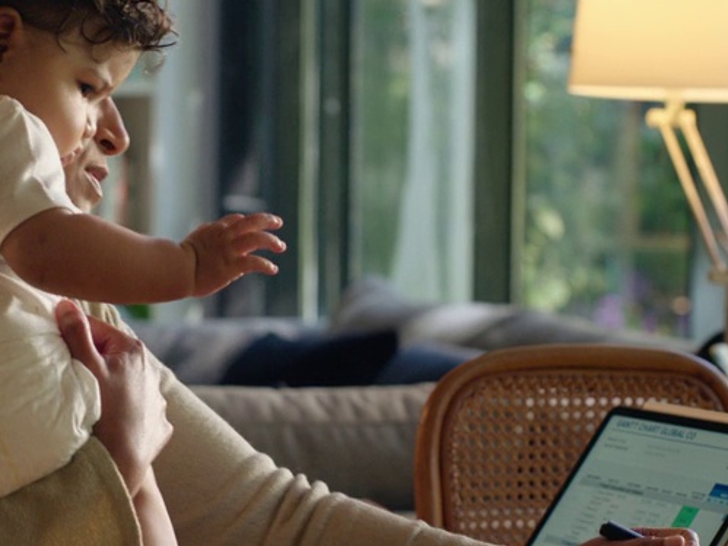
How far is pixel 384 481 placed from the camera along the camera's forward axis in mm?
2470

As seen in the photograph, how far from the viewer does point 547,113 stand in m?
4.60

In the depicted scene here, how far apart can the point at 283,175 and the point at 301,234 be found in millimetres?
219

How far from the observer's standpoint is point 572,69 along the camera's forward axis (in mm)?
2960

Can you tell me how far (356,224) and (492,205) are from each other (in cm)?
109

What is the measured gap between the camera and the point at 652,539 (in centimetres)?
134

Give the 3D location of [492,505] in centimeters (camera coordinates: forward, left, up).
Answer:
(195, -14, -25)

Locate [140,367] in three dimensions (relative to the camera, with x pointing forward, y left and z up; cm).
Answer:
(125, 16, -7)

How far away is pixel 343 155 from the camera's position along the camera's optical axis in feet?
18.9

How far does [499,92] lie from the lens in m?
4.67

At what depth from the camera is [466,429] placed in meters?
1.95

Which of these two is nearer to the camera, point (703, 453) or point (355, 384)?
point (703, 453)

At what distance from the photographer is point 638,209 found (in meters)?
4.27

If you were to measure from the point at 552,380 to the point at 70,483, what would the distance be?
898 millimetres

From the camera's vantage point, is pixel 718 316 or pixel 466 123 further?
pixel 466 123

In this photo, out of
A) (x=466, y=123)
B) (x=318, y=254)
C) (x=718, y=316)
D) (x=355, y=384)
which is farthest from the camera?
(x=318, y=254)

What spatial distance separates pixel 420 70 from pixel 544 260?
83 cm

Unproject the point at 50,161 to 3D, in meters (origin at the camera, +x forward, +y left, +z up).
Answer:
(1.23, 0.22, 0.08)

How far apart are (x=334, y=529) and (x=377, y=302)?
3108 millimetres

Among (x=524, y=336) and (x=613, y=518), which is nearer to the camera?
(x=613, y=518)

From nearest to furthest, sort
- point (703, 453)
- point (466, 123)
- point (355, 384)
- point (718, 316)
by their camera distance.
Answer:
point (703, 453) → point (355, 384) → point (718, 316) → point (466, 123)

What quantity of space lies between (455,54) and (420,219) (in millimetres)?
507

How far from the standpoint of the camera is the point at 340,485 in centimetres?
244
